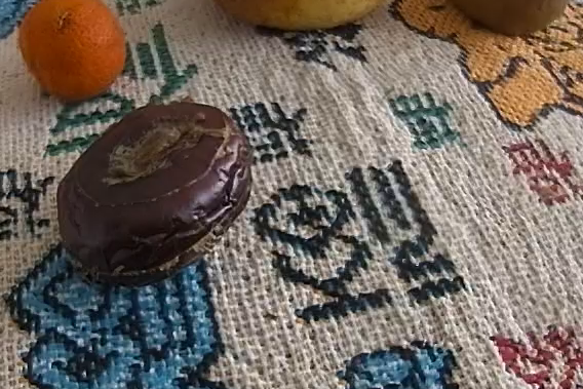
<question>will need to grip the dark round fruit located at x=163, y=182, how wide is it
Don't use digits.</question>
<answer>Four centimetres.</answer>
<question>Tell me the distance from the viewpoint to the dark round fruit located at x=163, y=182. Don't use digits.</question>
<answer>Twelve centimetres.</answer>
